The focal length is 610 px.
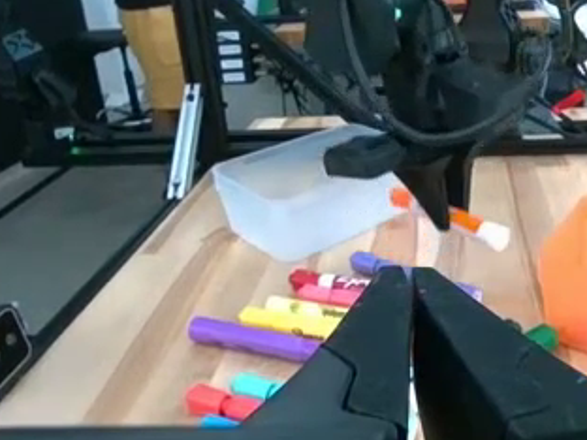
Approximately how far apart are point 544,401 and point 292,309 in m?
0.413

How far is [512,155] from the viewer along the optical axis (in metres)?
0.723

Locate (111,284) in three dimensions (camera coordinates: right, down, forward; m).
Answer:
(-0.158, 0.057, 0.564)

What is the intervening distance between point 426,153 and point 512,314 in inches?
5.47

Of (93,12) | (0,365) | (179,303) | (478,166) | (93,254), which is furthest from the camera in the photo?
(93,12)

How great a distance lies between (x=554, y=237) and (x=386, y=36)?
18.6cm

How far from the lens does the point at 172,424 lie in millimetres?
396

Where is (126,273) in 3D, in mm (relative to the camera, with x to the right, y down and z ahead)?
(-149, 48, 579)

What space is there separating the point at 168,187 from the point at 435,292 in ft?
2.180

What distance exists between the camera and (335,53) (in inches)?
15.17

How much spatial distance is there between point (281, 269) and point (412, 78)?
21.4cm

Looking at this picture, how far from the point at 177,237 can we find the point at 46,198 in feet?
9.044

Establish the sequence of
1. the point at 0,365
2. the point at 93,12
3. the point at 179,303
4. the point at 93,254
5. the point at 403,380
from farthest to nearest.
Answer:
the point at 93,12, the point at 93,254, the point at 179,303, the point at 0,365, the point at 403,380

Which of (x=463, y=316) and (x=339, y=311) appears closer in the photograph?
(x=463, y=316)

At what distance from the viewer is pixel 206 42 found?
74.7cm

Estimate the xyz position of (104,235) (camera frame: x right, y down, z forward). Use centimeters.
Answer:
(-78.8, 6.5, 269.5)

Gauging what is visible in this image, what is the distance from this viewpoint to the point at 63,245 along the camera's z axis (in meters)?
2.662

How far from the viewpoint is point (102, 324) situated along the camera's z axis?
50.7 cm

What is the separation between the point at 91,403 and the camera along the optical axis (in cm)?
42.5

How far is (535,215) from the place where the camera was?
0.583 m

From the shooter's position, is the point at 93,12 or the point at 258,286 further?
the point at 93,12

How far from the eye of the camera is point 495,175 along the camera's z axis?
2.223ft

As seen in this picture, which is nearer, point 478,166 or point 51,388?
point 51,388
